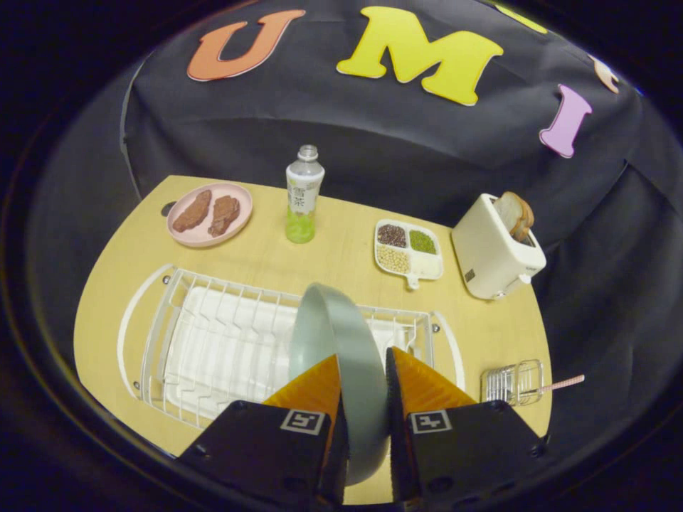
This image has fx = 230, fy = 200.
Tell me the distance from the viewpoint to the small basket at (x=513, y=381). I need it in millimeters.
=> Maybe 272 millimeters.
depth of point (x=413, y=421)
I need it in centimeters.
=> Its depth is about 5.7 centimeters.
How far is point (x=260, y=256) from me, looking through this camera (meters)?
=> The depth is 0.445 meters.
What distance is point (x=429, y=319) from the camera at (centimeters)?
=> Around 31.6 centimeters.
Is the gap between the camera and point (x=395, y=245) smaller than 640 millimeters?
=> yes
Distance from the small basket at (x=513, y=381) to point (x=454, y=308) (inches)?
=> Somewhere around 9.1 inches.
